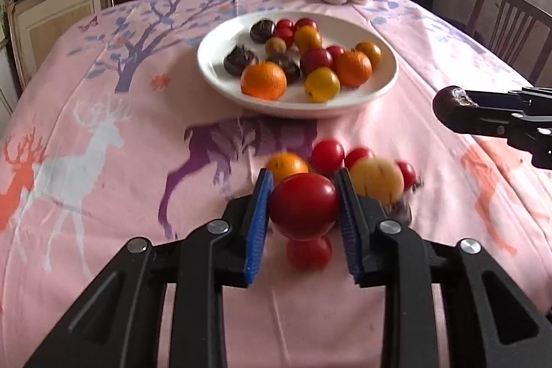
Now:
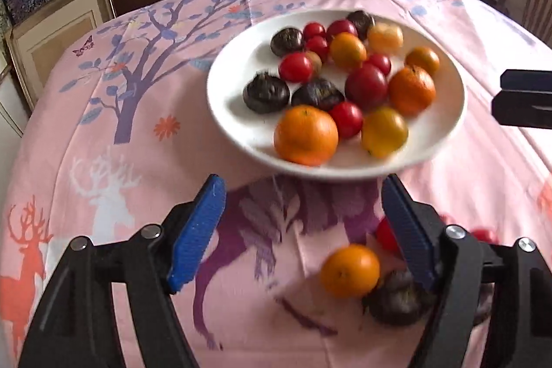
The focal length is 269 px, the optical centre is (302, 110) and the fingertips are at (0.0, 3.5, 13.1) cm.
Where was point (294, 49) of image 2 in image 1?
[267, 35]
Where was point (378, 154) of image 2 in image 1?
[316, 98]
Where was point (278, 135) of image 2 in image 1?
[244, 79]
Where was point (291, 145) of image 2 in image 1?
[252, 85]
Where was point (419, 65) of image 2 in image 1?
[361, 51]
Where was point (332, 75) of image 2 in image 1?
[293, 55]
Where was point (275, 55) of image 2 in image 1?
[252, 40]
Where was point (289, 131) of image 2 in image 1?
[251, 75]
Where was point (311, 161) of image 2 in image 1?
[265, 96]
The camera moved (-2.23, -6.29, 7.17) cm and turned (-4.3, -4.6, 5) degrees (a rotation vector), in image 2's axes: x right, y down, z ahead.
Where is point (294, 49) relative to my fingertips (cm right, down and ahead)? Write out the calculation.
In image 1: (267, 35)
Lens distortion: small
Corrected for the turn = (267, 35) rotated by (4.3, 4.6, -5) degrees = (281, 16)
Parallax in y = 16 - 49 = -33 px
Pixels from centre = 16 - 110 = -94 px
Depth = (focal length × move down - pixels from centre × move ahead) / parallax = (269 × (-6.29) - (-94) × 7.17) / (-33) = (-1692.01 - (-673.98)) / (-33) = -1018.03 / (-33) = 30.8 cm
Right of the camera ≈ -0.9 cm
Down from the camera ≈ -7.2 cm
From the fingertips = (right, down, depth) - fingertips = (-0.9, -7.2, 30.8) - (0.0, 3.5, 13.1) = (-0.9, -10.7, 17.7) cm
Would closing now pinch that exact spot? no
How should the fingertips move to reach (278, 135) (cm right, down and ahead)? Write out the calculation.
In image 1: (244, 79)
Lens distortion: small
Corrected for the turn = (244, 79) rotated by (4.3, 4.6, -5) degrees = (262, 63)
Parallax in y = 63 - 135 = -72 px
Pixels from centre = 63 - 110 = -47 px
Depth = (focal length × move down - pixels from centre × move ahead) / parallax = (269 × (-6.29) - (-47) × 7.17) / (-72) = (-1692.01 - (-336.99)) / (-72) = -1355.02 / (-72) = 18.8 cm
Right of the camera = (x - centre x) × depth / focal length = (278 - 302) × 18.8 / 269 = -1.7 cm
Down from the camera = (y - centre y) × depth / focal length = (135 - 110) × 18.8 / 269 = 1.7 cm
From the fingertips = (right, down, depth) - fingertips = (-1.7, 1.7, 18.8) - (0.0, 3.5, 13.1) = (-1.7, -1.8, 5.7) cm
Would closing now pinch that exact spot? no
